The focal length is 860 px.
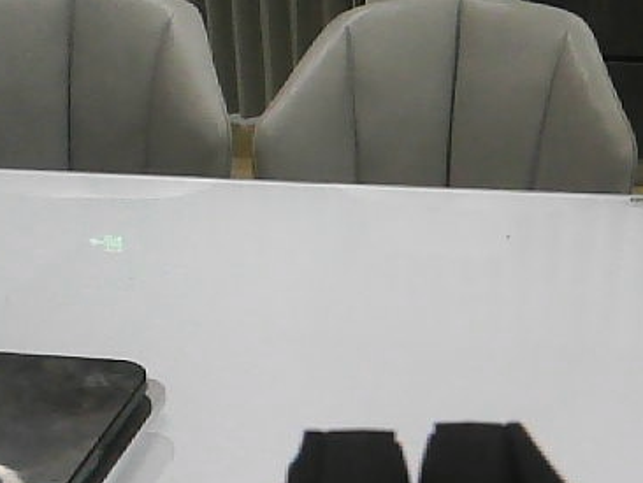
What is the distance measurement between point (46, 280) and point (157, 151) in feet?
1.699

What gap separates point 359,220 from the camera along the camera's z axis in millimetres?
794

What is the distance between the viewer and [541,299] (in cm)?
62.5

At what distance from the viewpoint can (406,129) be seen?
1.164 metres

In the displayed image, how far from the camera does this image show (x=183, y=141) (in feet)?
3.715

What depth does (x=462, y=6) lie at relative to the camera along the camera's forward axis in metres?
1.167

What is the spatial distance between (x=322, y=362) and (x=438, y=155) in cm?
67.0

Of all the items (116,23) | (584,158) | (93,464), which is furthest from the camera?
(116,23)

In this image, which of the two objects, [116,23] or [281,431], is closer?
[281,431]

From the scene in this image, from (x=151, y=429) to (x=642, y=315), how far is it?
1.125ft

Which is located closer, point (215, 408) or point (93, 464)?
point (93, 464)

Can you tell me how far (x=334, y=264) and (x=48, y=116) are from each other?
69.7 cm

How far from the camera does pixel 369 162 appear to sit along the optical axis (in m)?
1.166

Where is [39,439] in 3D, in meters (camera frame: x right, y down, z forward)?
(-0.128, 0.091, 0.409)

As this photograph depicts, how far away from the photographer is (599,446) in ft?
1.484

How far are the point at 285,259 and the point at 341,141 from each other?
47.1cm

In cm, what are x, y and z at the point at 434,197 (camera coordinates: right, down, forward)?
(11.2, -4.4, 85.0)

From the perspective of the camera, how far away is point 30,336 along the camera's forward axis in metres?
0.591

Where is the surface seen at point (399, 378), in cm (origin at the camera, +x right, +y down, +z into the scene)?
(4.8, 8.4, 52.6)

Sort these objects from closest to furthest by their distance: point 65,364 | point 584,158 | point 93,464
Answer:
point 93,464 → point 65,364 → point 584,158

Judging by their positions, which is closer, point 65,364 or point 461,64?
point 65,364

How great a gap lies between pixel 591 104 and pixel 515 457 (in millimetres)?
977

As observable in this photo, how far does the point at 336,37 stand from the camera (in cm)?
115.9
